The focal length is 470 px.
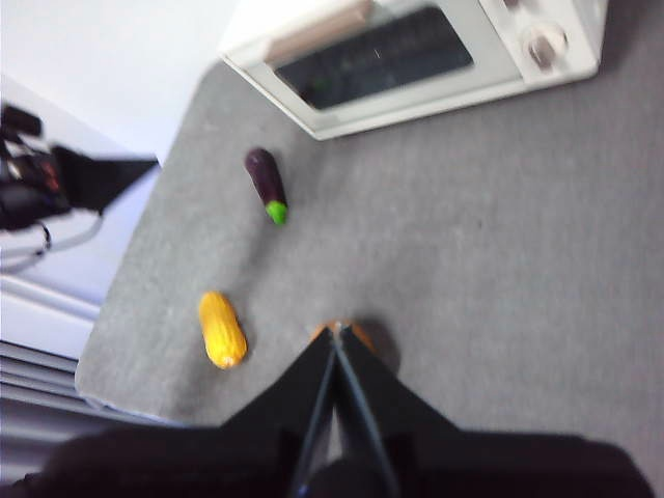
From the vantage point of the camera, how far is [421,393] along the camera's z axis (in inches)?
16.75

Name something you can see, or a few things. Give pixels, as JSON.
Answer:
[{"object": "potato", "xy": [360, 333]}]

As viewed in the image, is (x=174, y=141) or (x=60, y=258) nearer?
(x=174, y=141)

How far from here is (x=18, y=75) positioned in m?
1.334

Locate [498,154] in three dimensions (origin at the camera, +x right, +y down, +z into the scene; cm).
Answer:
(16.4, -9.7, 48.5)

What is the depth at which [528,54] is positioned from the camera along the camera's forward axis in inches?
16.62

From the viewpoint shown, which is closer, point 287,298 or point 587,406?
point 587,406

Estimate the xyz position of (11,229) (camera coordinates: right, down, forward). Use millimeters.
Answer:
(-320, -17, 457)

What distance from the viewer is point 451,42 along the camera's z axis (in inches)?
17.27

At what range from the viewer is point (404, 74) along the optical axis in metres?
0.499

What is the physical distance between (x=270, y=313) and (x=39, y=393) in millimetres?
1219

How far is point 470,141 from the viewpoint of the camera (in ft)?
1.693

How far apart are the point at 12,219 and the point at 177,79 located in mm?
877

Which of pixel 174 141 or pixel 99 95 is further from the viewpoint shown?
pixel 99 95

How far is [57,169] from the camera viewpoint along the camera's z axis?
0.443 m

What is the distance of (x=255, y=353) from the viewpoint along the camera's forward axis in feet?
1.930

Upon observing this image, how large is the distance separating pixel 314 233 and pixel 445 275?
0.212 metres

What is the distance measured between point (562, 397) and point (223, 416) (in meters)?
0.394
